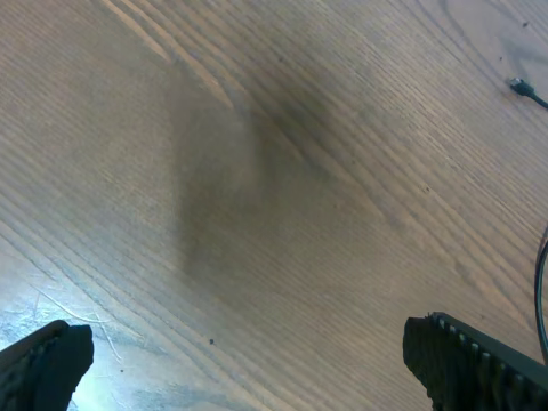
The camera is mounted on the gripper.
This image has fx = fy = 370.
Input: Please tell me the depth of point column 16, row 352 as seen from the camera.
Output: 2.7 inches
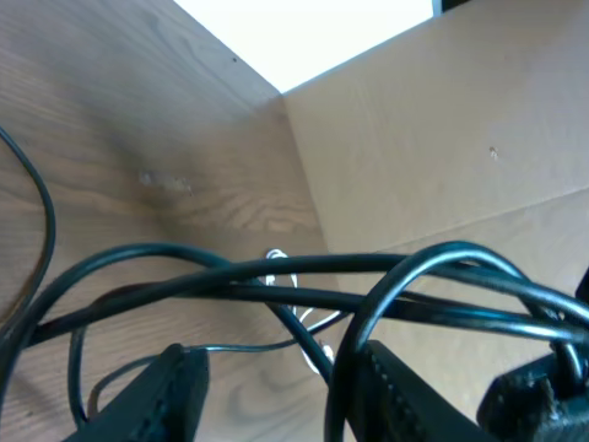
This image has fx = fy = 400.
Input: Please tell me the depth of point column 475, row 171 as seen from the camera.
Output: 30.3 inches
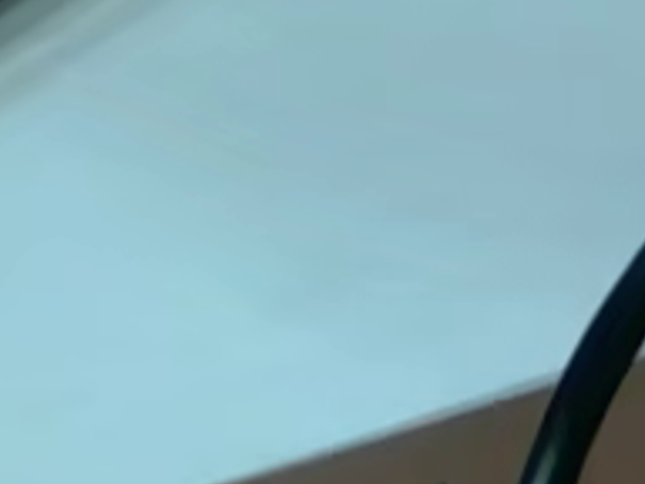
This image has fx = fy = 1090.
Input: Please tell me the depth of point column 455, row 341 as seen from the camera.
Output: 27.0 inches
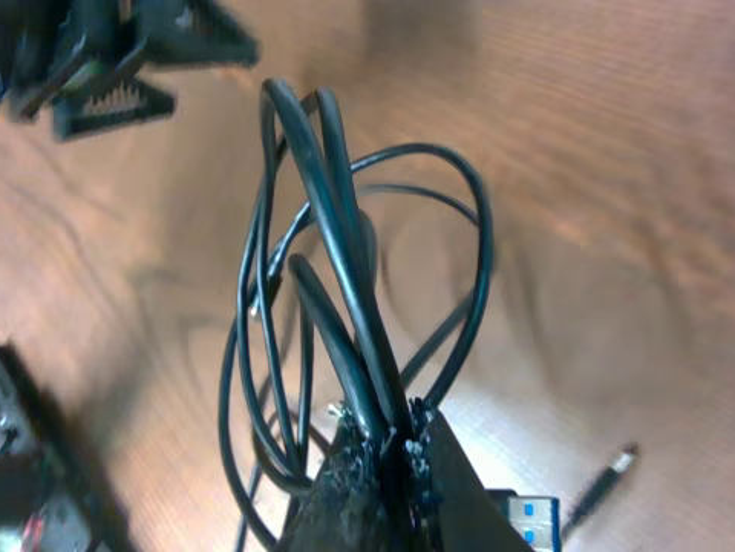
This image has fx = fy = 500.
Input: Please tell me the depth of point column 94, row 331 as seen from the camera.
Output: 20.1 inches
